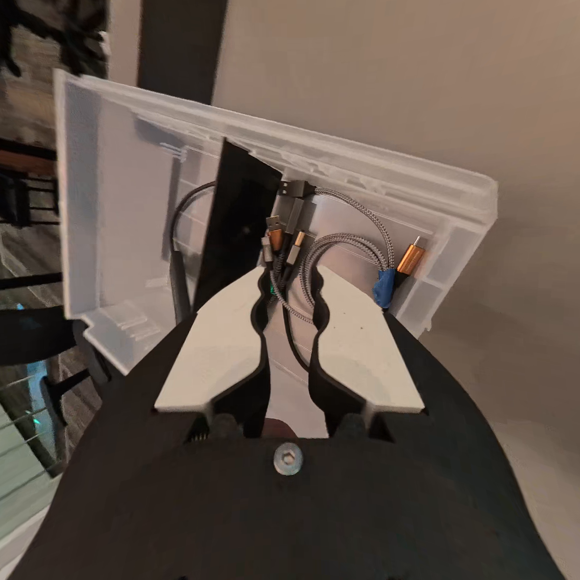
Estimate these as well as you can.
Given the spot at pixel (382,295) and the spot at pixel (410,316), return the one closer to the camera. Answer in a sentence.
Out of the spot at pixel (382,295) and the spot at pixel (410,316), closest to the camera is the spot at pixel (410,316).
Can you measure the spot at pixel (549,124) to the black hub at (235,216)? A rough figure will do. Answer in a sentence.
In the real scene, the spot at pixel (549,124) and the black hub at (235,216) are separated by 20 centimetres, point to point.
Is it the case that the spot at pixel (208,205) lies farther from the camera than the spot at pixel (442,82)?
Yep.
how much behind the spot at pixel (549,124) is the spot at pixel (192,288)
A rough figure will do. Answer in a sentence.
The depth of the spot at pixel (192,288) exceeds that of the spot at pixel (549,124) by 17 centimetres.
